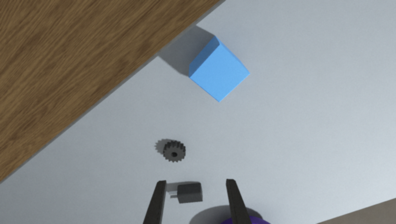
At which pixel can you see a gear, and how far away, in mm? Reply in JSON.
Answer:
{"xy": [175, 148], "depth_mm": 299}

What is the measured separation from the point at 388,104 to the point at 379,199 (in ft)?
0.936

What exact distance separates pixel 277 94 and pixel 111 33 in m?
0.787

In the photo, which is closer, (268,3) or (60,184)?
(268,3)

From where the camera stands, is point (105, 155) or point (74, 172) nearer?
point (105, 155)

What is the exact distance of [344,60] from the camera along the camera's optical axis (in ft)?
0.791

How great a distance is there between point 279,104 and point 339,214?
38.8 cm

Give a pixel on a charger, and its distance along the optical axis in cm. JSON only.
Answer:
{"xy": [188, 193], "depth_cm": 35.0}

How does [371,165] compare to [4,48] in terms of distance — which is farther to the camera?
[4,48]

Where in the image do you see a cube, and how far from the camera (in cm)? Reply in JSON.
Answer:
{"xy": [217, 70], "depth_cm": 19.5}

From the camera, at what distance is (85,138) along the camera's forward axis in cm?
30.2

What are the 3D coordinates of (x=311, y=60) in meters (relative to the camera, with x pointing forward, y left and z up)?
(0.241, -0.152, 0.068)

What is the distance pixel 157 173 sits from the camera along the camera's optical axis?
0.353 meters

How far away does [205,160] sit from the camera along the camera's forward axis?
0.336 m

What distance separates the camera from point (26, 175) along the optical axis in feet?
1.145

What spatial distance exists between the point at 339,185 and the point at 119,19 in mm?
916

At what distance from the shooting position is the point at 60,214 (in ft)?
1.377

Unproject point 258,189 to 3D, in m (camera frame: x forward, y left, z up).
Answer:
(0.386, -0.130, -0.167)

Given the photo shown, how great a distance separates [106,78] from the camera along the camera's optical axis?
896mm

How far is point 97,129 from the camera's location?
29.4 cm
